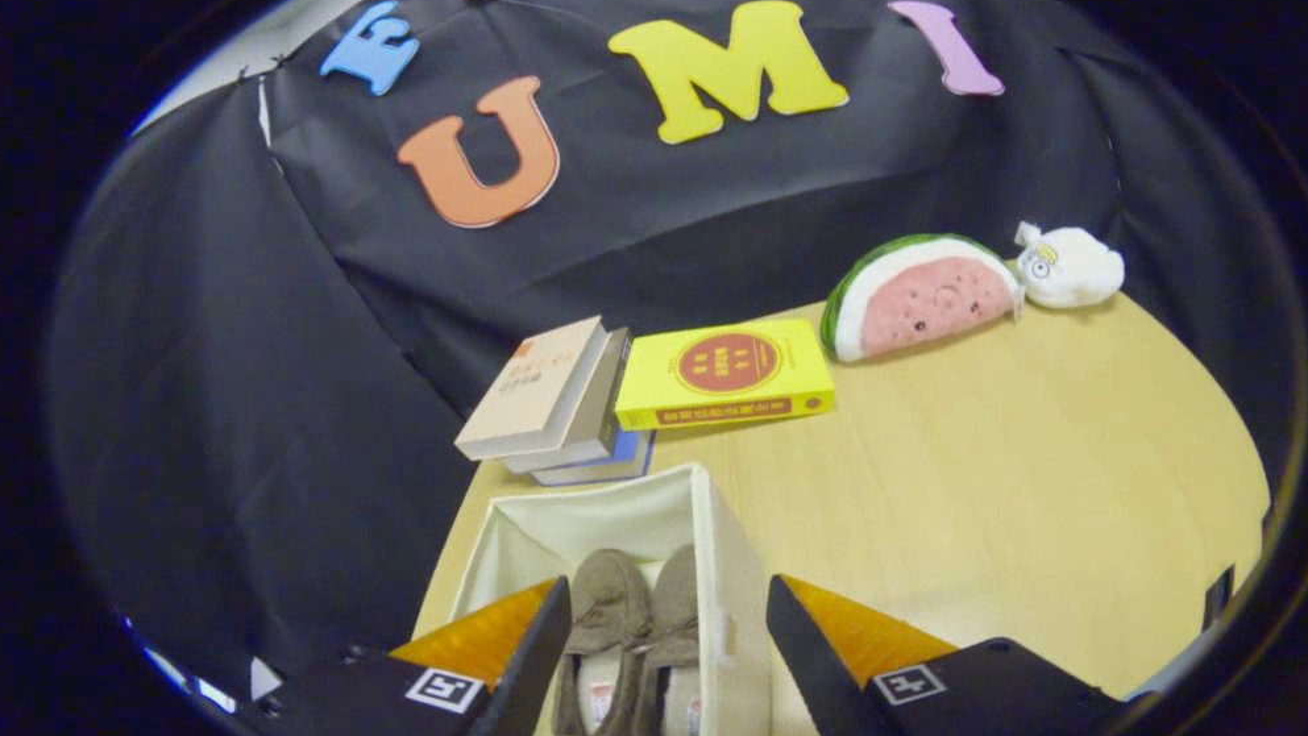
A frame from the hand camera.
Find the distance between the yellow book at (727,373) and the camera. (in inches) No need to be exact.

21 in

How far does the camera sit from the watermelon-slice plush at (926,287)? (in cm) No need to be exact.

46 cm

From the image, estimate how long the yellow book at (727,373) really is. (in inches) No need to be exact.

11 in

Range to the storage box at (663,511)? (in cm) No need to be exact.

31 cm

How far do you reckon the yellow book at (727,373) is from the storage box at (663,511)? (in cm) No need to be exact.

27 cm

